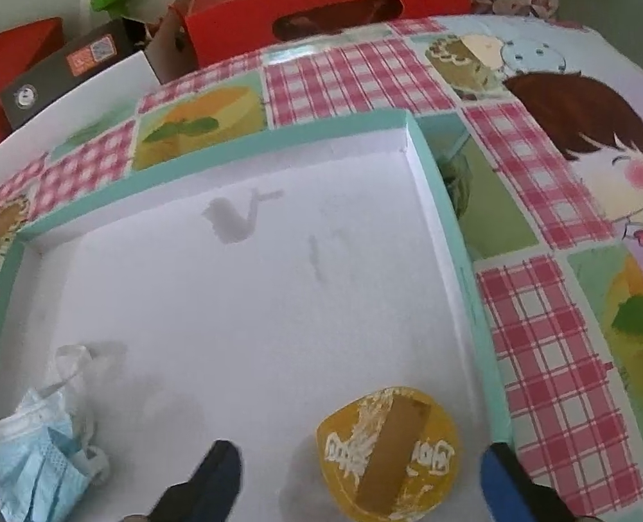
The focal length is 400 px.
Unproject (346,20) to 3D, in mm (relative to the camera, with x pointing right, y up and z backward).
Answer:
(22, 289, -406)

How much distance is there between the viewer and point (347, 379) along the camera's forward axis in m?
0.159

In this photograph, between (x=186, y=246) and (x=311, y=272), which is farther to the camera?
(x=186, y=246)

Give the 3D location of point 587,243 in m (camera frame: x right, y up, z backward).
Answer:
(0.135, 0.015, -0.171)

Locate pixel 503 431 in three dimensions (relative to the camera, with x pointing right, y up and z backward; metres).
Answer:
(0.061, -0.055, -0.113)

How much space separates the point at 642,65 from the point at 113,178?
1.598 ft

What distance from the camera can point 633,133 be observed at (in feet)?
0.661

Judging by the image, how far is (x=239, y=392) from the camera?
165 mm

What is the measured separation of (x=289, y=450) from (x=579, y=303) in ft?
0.483

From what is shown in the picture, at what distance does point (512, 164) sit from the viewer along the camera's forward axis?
0.210 metres

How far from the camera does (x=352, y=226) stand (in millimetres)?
202

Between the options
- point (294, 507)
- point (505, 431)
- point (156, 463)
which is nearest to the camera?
point (505, 431)

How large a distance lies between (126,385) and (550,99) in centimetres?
32.5

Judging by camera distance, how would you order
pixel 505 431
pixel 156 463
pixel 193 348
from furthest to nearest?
pixel 193 348 → pixel 156 463 → pixel 505 431

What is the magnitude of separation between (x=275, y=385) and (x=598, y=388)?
14.3 centimetres

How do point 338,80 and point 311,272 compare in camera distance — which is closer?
point 311,272

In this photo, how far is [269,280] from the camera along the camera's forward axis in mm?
194

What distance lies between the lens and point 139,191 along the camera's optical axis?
0.236m

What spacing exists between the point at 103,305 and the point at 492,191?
0.765 feet

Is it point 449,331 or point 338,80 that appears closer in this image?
point 449,331

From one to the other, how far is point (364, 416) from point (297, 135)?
0.514 ft

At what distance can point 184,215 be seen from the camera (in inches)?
9.21

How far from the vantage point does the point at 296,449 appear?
146 millimetres
